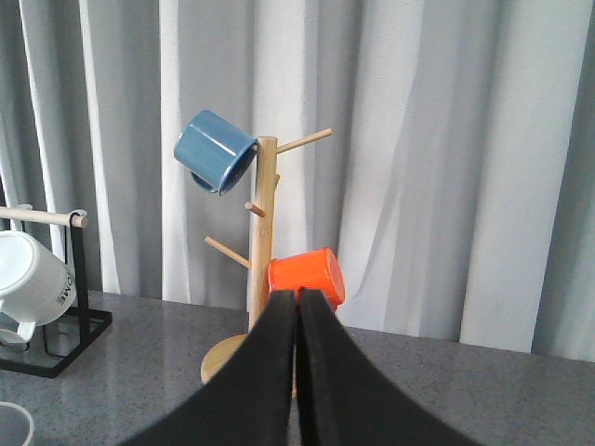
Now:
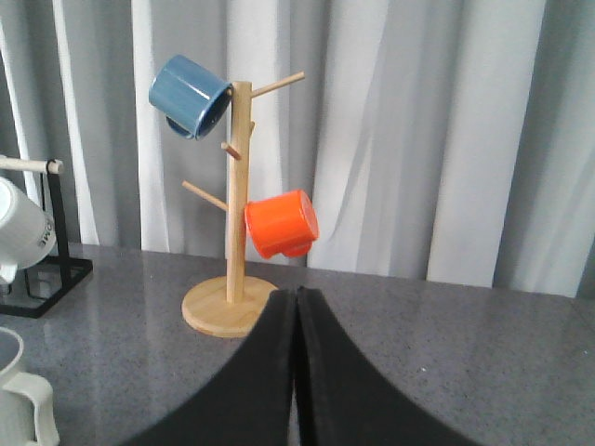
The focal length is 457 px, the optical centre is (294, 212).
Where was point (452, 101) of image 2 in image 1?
[486, 156]
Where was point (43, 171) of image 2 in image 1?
[66, 224]
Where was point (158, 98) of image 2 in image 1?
[183, 153]
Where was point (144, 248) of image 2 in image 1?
[165, 298]
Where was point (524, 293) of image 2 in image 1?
[568, 361]
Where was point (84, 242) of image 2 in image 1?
[105, 290]
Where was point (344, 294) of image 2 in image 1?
[371, 356]
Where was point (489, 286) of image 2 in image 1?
[528, 352]
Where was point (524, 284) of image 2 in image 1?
[567, 351]
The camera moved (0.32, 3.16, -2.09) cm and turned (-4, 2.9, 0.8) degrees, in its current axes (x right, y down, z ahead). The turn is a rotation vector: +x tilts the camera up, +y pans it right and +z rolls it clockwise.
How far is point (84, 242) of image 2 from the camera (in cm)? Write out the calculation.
Same point in image 1: (105, 290)
Lens distortion: small
Without the rotation = (105, 290) rotated by (4, -2.9, -0.8) degrees = (80, 262)
Shift in y = 262 - 242 = 20 px
Pixels from centre = 262 - 212 = 50 px
Depth = (focal length * move down - pixels from centre * move ahead) / shift = (457 * 3.16 - 50 * (-2.09)) / 20 = (1444.12 - (-104.5)) / 20 = 1548.62 / 20 = 77.4 cm
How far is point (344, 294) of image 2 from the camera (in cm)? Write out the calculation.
Same point in image 1: (371, 356)
Lens distortion: small
Without the rotation = (371, 356) rotated by (4, -2.9, -0.8) degrees = (348, 320)
Shift in y = 320 - 294 = 26 px
Pixels from centre = 320 - 212 = 108 px
Depth = (focal length * move down - pixels from centre * move ahead) / shift = (457 * 3.16 - 108 * (-2.09)) / 26 = (1444.12 - (-225.72)) / 26 = 1669.84 / 26 = 64.2 cm
